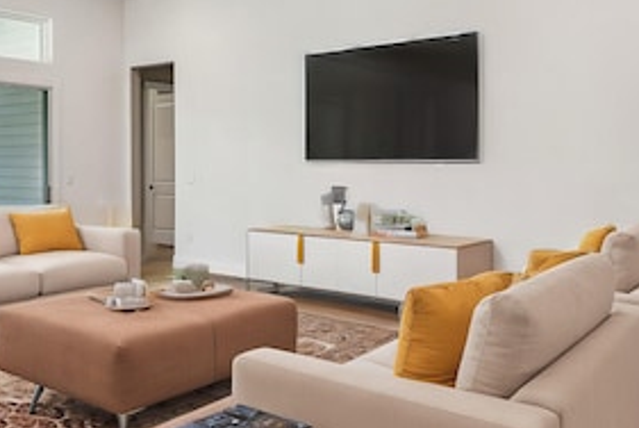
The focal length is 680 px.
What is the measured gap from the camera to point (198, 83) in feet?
21.7

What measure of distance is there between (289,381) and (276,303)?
5.65 feet

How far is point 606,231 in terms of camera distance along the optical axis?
2997 millimetres

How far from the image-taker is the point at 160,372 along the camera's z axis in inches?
111

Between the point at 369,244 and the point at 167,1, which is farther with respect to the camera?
the point at 167,1

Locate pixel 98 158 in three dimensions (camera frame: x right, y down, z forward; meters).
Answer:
(-2.37, -0.60, 6.97)

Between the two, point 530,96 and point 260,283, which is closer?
point 530,96

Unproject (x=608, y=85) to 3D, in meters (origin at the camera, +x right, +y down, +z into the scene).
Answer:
(1.84, -0.85, 4.54)

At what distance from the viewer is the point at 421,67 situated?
5280 millimetres

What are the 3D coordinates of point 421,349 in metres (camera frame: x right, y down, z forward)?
(0.24, 0.33, 1.75)

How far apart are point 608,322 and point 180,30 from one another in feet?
18.3

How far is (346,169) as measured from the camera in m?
5.78

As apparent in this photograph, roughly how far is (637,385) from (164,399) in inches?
69.9

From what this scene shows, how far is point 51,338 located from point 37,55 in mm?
4400

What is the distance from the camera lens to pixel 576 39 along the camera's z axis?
4633 millimetres

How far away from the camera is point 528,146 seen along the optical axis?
192 inches

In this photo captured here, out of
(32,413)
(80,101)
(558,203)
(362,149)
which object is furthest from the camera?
(80,101)

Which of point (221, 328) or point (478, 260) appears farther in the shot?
point (478, 260)

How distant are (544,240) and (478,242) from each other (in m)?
0.43

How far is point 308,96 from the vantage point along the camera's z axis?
5.90 meters

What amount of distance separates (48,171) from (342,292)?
3261 mm

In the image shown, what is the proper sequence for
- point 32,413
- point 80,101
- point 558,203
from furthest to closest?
point 80,101
point 558,203
point 32,413

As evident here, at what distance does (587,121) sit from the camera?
463cm
